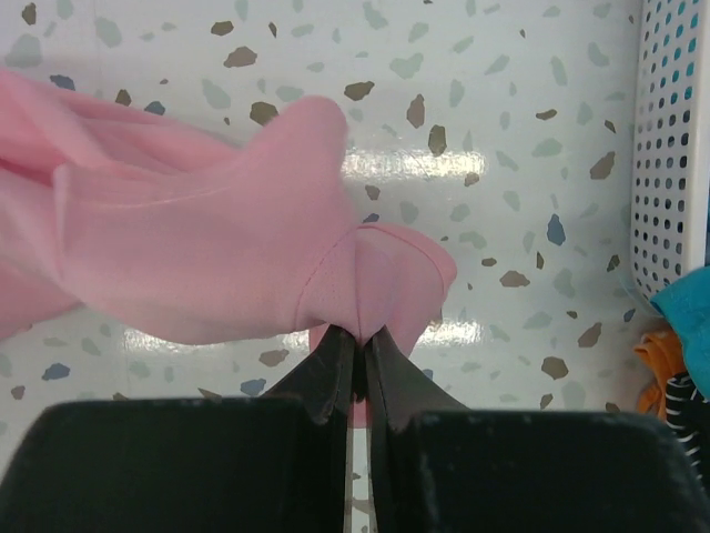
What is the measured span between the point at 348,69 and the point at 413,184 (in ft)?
0.277

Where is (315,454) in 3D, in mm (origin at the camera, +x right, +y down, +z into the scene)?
(-5, 19, 46)

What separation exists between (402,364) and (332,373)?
0.054 feet

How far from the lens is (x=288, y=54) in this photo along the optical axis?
0.276 metres

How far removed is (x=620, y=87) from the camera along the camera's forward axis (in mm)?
289

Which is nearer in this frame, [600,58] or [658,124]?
[658,124]

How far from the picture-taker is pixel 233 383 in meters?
0.306

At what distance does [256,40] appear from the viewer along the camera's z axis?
0.273m

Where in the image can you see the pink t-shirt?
(201, 250)

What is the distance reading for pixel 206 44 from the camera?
0.893 feet

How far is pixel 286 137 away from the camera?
209 mm

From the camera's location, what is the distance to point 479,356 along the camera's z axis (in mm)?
313

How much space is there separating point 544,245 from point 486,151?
0.253ft

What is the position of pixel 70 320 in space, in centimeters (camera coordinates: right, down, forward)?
(-19.9, 3.2, 29.3)

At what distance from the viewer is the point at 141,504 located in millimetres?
29

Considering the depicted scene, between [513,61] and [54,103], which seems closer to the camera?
[54,103]

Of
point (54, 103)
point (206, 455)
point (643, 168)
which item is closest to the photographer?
point (206, 455)
